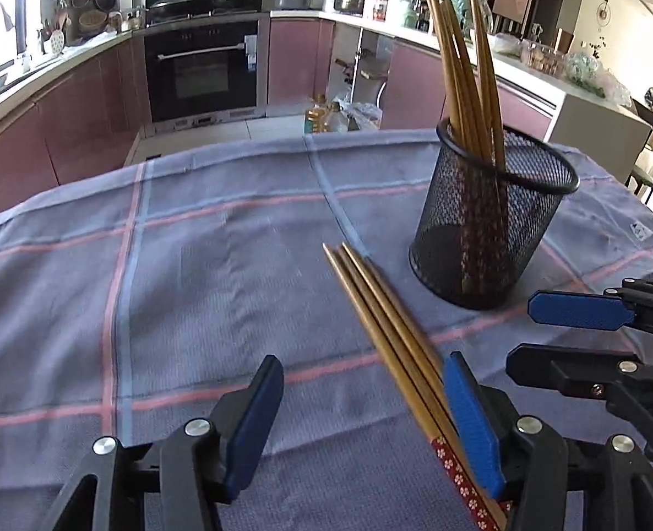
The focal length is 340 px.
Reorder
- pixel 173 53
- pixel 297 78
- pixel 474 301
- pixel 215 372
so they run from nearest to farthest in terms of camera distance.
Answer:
1. pixel 215 372
2. pixel 474 301
3. pixel 173 53
4. pixel 297 78

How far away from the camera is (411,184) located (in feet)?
0.997

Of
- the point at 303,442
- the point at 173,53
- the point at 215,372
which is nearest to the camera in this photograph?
the point at 303,442

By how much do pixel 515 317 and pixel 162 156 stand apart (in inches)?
83.95

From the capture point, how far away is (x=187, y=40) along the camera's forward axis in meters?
1.691

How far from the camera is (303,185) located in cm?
28.5

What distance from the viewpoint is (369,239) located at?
0.245 m

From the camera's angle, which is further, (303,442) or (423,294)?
(423,294)

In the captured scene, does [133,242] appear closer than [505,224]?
No

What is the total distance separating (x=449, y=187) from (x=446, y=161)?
15 mm

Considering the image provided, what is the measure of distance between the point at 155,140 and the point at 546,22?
4417 mm

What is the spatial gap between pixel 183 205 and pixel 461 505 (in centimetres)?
27.6

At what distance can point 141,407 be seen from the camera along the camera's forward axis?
14.3 cm

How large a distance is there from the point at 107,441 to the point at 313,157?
293mm

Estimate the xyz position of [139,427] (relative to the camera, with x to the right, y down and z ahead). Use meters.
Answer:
(-0.095, 0.078, 0.136)

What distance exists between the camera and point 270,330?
0.606 feet

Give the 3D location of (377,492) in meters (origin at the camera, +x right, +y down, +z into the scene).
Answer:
(0.020, 0.100, 0.124)

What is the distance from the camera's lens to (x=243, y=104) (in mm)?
2166

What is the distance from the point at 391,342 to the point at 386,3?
1.942 metres

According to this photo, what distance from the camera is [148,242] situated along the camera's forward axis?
0.227 m

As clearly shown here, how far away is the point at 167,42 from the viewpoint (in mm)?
1649

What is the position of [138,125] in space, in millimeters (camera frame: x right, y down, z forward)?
(-1312, -954, 1926)
